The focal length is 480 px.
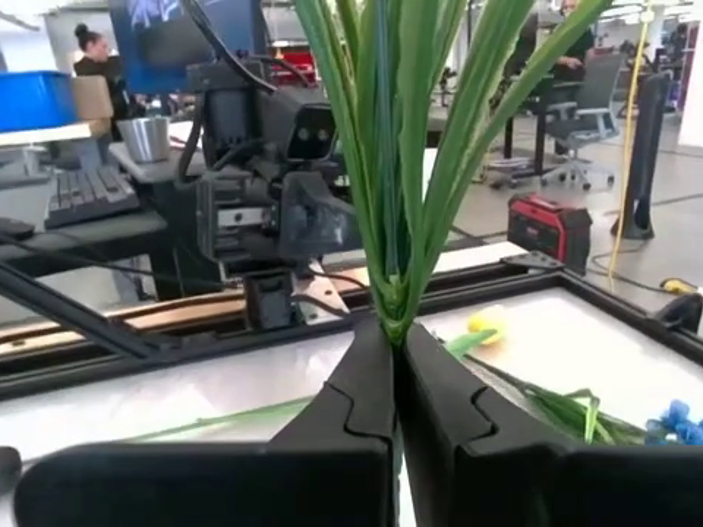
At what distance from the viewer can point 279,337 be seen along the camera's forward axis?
1.744 feet

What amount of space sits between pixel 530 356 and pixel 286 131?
326 mm

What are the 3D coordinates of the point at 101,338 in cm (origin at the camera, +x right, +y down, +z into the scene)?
(-24.9, 7.5, 46.9)

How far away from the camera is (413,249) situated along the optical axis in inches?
3.79

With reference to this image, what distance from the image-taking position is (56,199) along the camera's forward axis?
34.80 inches

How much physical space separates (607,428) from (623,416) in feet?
0.19

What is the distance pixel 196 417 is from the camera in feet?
1.40

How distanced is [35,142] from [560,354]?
2086 millimetres

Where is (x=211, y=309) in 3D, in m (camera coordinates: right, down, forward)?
(-0.176, 0.058, 0.596)

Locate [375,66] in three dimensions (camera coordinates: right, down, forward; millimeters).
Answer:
(4, -37, 88)

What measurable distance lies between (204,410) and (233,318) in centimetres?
15.0

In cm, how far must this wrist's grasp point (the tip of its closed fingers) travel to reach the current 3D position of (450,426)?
4.5

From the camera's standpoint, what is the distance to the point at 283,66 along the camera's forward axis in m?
0.39

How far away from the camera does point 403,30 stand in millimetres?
85

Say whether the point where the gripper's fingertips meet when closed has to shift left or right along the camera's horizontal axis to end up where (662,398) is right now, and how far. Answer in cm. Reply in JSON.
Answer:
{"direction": "right", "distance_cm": 25.8}

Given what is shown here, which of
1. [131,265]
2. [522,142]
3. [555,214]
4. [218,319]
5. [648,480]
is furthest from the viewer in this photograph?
[522,142]

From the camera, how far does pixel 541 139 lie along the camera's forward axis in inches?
181.70

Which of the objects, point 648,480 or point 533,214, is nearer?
point 648,480

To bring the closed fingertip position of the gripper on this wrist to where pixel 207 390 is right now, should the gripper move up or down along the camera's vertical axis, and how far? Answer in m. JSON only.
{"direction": "down", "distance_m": 0.106}

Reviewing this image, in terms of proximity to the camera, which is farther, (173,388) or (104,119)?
(104,119)

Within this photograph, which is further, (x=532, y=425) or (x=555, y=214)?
(x=555, y=214)

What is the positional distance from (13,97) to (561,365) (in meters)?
2.10

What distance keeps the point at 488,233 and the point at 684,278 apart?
129.4 cm

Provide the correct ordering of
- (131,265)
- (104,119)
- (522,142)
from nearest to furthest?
(131,265)
(104,119)
(522,142)

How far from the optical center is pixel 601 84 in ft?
14.25

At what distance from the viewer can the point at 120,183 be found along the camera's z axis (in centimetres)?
93.7

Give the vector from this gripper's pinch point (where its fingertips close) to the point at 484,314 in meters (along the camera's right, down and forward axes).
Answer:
(0.134, 0.036, 0.407)
